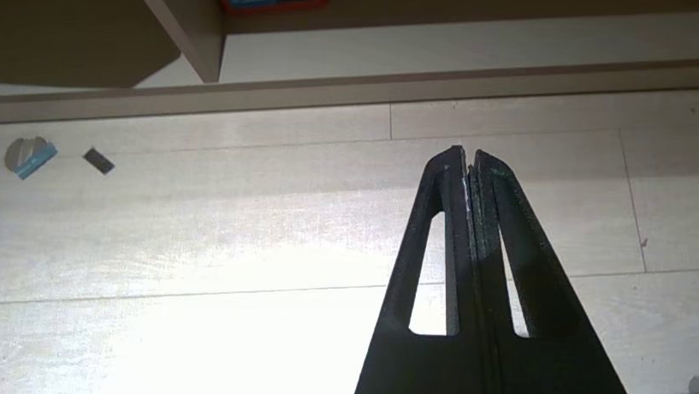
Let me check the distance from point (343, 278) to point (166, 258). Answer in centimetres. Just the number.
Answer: 22.6
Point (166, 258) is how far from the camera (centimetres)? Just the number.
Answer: 73.1
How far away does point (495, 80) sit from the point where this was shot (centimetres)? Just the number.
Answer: 69.8
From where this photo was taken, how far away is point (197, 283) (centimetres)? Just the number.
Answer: 71.3
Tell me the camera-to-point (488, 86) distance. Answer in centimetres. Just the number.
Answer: 70.8
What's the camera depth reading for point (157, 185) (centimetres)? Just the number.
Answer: 76.8
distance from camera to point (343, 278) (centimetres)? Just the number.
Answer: 68.9
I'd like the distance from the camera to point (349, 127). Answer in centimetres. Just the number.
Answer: 75.7
